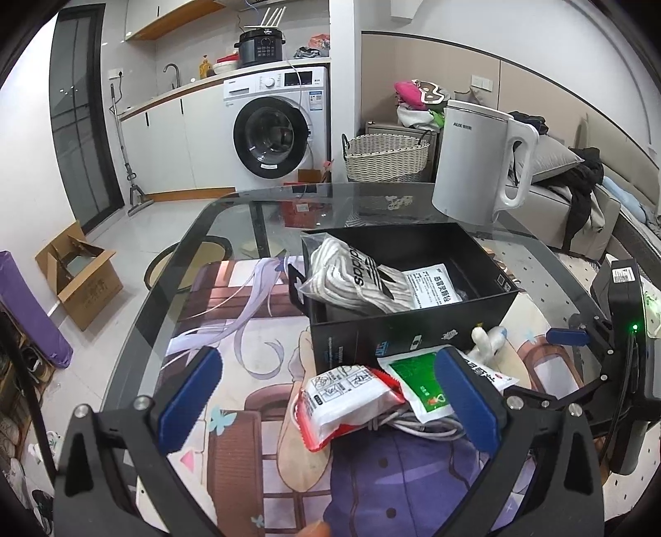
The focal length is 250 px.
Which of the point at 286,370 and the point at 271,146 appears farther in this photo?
the point at 271,146

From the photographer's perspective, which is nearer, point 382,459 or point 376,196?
point 382,459

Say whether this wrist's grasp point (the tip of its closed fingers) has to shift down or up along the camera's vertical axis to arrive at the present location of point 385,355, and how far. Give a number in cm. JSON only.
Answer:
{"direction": "down", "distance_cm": 2.9}

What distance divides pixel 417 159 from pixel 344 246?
1.127m

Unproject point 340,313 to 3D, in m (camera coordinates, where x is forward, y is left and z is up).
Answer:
(0.170, -0.008, -0.027)

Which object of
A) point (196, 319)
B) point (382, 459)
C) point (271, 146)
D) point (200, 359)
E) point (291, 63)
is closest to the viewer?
point (200, 359)

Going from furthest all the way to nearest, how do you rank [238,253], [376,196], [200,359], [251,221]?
[376,196] > [251,221] > [238,253] > [200,359]

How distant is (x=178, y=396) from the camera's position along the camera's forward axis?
0.220 feet

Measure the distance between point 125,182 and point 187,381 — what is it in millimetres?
2424

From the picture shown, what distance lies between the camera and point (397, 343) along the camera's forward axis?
0.183 m

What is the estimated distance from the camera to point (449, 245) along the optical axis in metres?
0.272

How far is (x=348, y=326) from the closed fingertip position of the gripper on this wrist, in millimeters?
36

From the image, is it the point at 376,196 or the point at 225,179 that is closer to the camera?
the point at 376,196

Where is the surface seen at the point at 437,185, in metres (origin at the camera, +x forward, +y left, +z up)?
(0.454, -0.217, 0.178)

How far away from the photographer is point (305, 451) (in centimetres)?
15.4

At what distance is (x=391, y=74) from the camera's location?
1346 millimetres

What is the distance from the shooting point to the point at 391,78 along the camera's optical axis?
1.368 meters

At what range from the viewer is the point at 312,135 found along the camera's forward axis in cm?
124.2

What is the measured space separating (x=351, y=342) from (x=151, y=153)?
2202 millimetres

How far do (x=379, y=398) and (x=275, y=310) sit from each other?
160 millimetres

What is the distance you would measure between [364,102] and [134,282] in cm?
185.2

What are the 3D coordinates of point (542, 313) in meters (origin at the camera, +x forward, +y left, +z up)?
(0.242, -0.279, -0.051)

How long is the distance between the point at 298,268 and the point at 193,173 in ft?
6.001

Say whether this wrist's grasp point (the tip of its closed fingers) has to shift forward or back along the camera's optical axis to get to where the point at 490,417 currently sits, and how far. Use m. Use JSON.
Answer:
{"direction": "back", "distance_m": 0.073}

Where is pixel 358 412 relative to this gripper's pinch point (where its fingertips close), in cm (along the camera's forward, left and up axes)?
(0.5, -1.8, -4.8)

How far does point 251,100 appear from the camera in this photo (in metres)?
1.123

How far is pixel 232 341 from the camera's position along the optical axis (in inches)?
9.16
